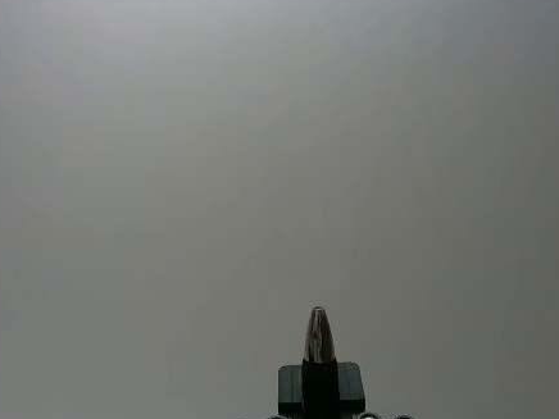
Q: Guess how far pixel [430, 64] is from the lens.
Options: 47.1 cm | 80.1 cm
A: 47.1 cm
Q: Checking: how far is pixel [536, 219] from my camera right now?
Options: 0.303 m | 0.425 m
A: 0.425 m
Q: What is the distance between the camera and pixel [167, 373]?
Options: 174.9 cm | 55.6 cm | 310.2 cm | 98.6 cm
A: 55.6 cm
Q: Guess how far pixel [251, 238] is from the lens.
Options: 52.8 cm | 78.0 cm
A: 52.8 cm
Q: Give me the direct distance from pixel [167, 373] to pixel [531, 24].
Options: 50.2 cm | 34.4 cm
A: 50.2 cm
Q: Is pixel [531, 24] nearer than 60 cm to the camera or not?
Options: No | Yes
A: Yes
